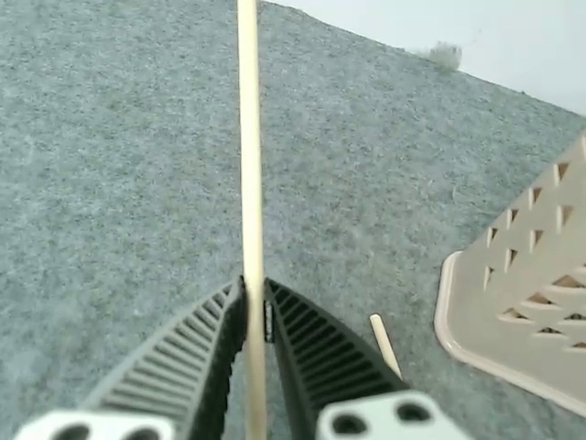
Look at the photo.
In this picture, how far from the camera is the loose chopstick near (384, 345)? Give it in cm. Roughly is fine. 21 centimeters
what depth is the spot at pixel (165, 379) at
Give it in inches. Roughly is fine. 3 inches
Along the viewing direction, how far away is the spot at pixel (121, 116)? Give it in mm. 267 millimeters
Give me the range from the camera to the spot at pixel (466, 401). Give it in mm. 200 millimeters
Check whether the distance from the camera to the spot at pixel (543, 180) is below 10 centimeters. no
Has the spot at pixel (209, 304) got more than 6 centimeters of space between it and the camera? yes
